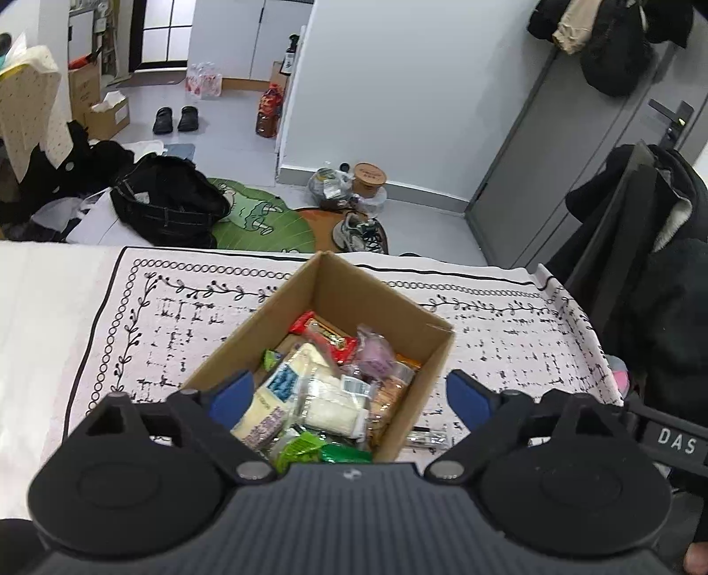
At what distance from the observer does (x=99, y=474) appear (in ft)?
0.149

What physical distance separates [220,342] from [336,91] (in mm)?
1093

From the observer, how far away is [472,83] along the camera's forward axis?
3.400 ft

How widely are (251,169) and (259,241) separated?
466mm

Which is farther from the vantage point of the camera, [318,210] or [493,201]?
[493,201]

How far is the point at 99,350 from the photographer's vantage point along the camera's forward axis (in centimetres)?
28.2

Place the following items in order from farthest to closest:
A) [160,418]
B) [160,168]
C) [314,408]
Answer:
[160,168]
[314,408]
[160,418]

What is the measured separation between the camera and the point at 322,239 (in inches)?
44.75

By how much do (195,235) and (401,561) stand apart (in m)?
1.021

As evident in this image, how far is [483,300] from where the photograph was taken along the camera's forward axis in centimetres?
46.7

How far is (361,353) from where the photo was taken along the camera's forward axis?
30.6 centimetres

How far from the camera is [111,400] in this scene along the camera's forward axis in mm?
74

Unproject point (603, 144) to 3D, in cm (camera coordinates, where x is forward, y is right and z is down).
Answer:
(76.0, 83.1, -49.6)

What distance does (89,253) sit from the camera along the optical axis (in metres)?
0.344

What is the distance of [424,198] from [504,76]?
68.7 centimetres

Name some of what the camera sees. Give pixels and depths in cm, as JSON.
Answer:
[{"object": "red wrapped bar", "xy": [325, 336], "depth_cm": 34.5}, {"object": "bright green packet", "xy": [299, 449], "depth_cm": 23.5}, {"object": "blue label", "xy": [277, 392], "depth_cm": 26.7}, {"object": "purple sweet", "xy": [376, 352], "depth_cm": 30.4}, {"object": "open brown cardboard box", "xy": [350, 288], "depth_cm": 33.1}]

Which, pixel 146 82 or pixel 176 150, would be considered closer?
pixel 176 150

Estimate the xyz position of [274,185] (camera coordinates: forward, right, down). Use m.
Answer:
(1.288, -0.317, -0.453)
